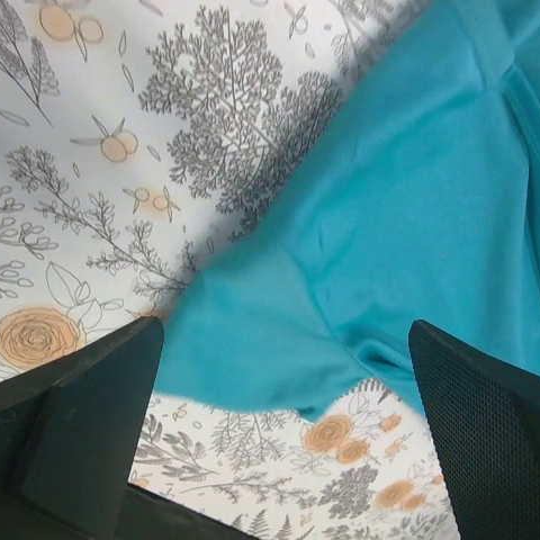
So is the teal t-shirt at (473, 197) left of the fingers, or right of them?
right
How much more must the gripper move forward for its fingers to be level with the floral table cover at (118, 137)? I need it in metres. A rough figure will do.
0.08
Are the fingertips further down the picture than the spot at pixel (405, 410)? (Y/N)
N
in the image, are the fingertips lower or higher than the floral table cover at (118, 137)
lower
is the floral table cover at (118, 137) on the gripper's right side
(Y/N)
N
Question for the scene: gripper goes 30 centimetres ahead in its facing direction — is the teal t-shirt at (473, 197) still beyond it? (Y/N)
N
